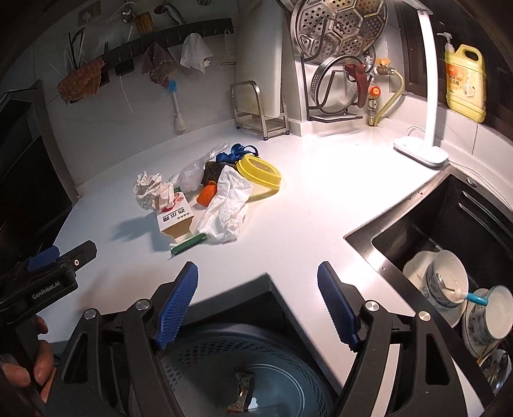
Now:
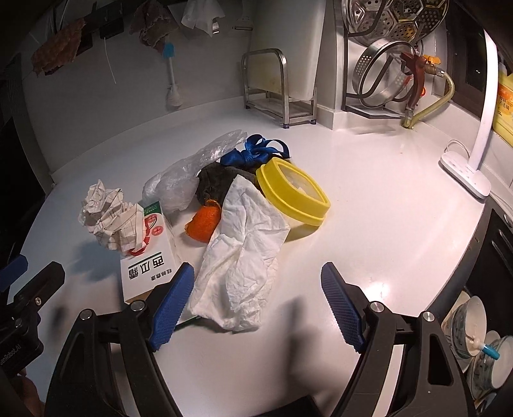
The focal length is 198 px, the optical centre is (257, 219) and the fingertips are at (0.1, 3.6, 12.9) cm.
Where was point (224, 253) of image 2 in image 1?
[218, 202]
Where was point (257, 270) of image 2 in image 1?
[234, 205]
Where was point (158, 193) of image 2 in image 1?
[180, 180]
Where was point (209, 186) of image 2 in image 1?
[210, 175]
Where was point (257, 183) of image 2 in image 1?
[236, 168]
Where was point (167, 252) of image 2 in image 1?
[186, 206]
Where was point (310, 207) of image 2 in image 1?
[268, 177]
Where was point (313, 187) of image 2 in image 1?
[271, 168]
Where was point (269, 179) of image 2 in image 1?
[242, 165]
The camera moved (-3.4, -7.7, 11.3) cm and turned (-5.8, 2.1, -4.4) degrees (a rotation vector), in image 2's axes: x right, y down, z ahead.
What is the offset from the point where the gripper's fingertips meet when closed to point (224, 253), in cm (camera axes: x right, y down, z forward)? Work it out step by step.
In image 1: (218, 202)
Lens distortion: small
With the camera's turn undone = (218, 202) rotated by (5.8, -2.1, 4.4) degrees = (212, 178)
Parallax in y = 178 - 253 = -75 px
Pixels from centre = 178 - 219 = -41 px
Depth = (focal length * move down - pixels from centre * move ahead) / parallax = (198 * (-7.7) - (-41) * 11.3) / (-75) = (-1524.6 - (-463.3)) / (-75) = -1061.3 / (-75) = 14.2 cm
Right of the camera = (x - centre x) * depth / focal length = (224 - 257) * 14.2 / 198 = -2.4 cm
Down from the camera = (y - centre y) * depth / focal length = (253 - 219) * 14.2 / 198 = 2.4 cm
From the fingertips = (right, down, depth) - fingertips = (-2.4, 2.4, 14.2) - (0.1, 3.6, 12.9) = (-2.5, -1.2, 1.3) cm
Between the fingers? maybe
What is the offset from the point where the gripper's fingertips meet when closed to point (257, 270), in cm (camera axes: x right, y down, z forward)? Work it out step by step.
In image 1: (234, 205)
Lens distortion: small
With the camera's turn undone = (234, 205) rotated by (5.8, -2.1, 4.4) degrees = (228, 182)
Parallax in y = 182 - 270 = -88 px
Pixels from centre = 182 - 219 = -37 px
Depth = (focal length * move down - pixels from centre * move ahead) / parallax = (198 * (-7.7) - (-37) * 11.3) / (-88) = (-1524.6 - (-418.1)) / (-88) = -1106.5 / (-88) = 12.6 cm
Right of the camera = (x - centre x) * depth / focal length = (257 - 257) * 12.6 / 198 = 0.0 cm
Down from the camera = (y - centre y) * depth / focal length = (270 - 219) * 12.6 / 198 = 3.2 cm
From the fingertips = (right, down, depth) - fingertips = (0.0, 3.2, 12.6) - (0.1, 3.6, 12.9) = (-0.1, -0.4, -0.3) cm
Between the fingers? yes
